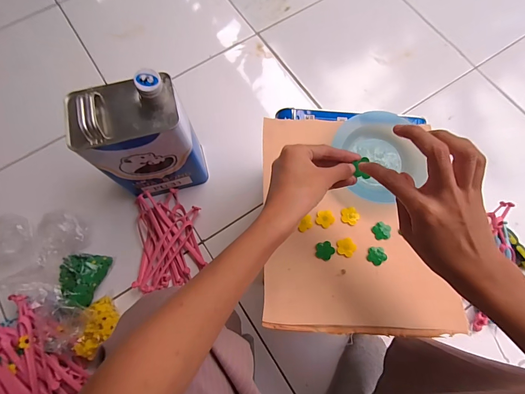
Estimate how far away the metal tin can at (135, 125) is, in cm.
56.8
